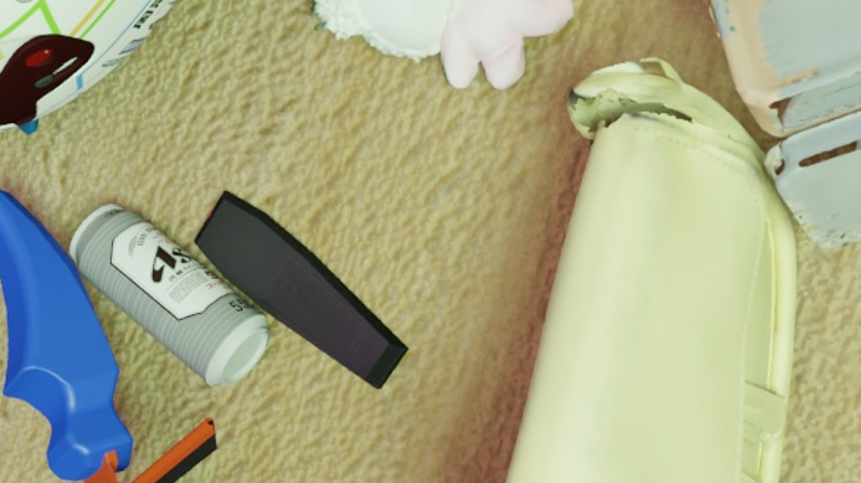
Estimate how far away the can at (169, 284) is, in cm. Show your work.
Endpoints: (85, 218), (255, 365)
Physical size ≈ 11.3 cm
Size in the image = sqrt((255 - 85)^2 + (365 - 218)^2) = 225 px
Focal length ≈ 1350 px
Distance = focal length * physical size / size in the image = 1350 * 11.3 / 225 = 67.8 cm
